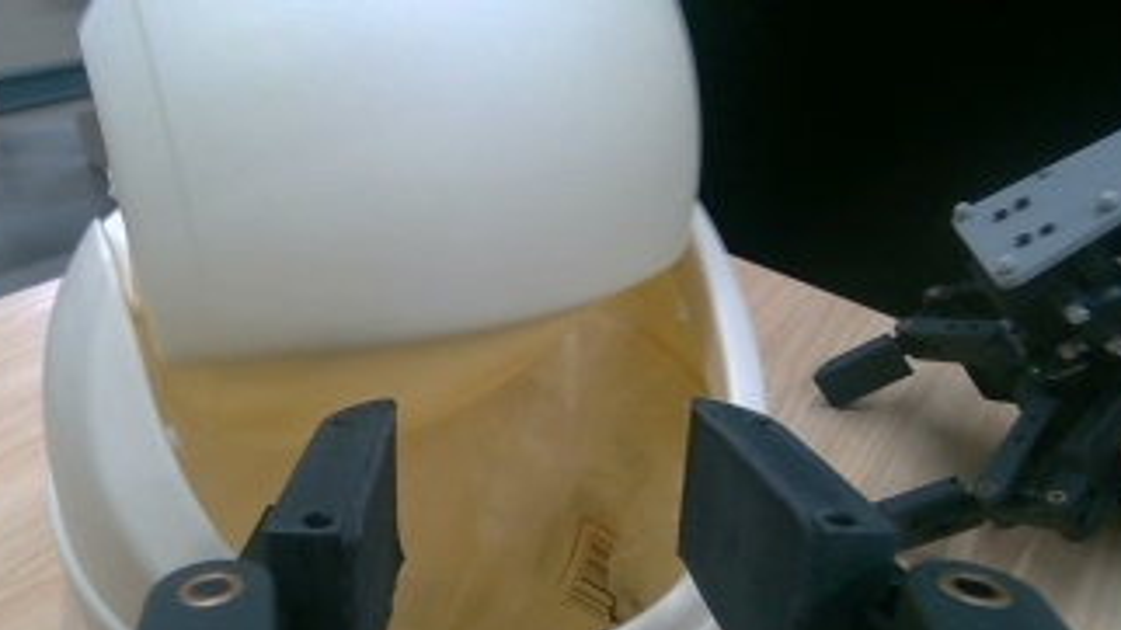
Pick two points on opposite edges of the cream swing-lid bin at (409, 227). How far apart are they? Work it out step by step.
Physical size ~ 11.7 cm
Edge pixels: (46, 395), (760, 395)
Apparent size = 760 - 46 = 714 px
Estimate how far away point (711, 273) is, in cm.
13.7
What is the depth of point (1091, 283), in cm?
25.4
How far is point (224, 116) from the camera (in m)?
0.09
